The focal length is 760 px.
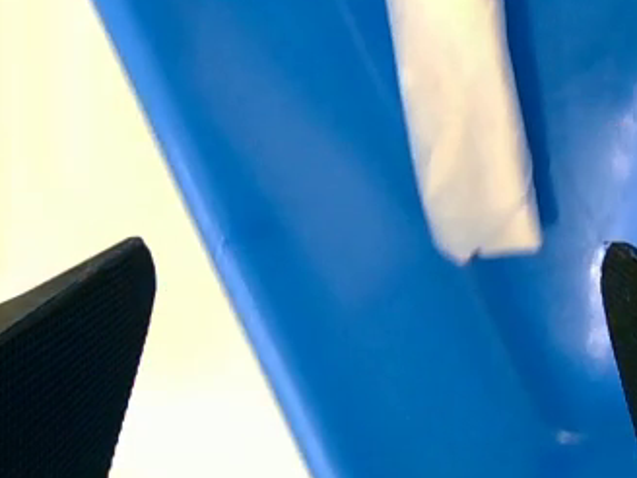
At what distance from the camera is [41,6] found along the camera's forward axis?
47.1 centimetres

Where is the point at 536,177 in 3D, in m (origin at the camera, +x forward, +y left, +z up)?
(0.338, -0.099, 0.028)

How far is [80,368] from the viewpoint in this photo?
11.7cm

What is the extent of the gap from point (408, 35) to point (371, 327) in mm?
122

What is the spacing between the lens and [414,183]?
34.1cm

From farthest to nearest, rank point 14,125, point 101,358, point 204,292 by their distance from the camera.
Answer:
point 14,125
point 204,292
point 101,358

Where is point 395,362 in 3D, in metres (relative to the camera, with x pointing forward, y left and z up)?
(0.308, -0.031, -0.048)

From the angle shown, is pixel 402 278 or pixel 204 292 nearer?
pixel 402 278

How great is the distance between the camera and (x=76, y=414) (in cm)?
11.8

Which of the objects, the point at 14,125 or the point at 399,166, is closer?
the point at 399,166

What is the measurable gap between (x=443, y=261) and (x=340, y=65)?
9.9 centimetres

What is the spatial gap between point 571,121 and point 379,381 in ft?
0.455

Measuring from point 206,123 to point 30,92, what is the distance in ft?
0.883

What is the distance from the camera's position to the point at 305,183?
0.993 ft

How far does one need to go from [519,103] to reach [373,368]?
0.133 metres

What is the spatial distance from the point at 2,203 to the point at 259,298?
0.337 metres

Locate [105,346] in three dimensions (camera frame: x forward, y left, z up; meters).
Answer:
(0.127, 0.034, -0.017)

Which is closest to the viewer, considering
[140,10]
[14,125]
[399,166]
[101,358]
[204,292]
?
[101,358]

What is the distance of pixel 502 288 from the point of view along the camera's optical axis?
348mm

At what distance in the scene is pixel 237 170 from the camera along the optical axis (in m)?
0.284

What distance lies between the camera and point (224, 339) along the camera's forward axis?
47.3 cm

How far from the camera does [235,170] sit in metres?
0.283

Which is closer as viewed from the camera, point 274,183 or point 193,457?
point 274,183
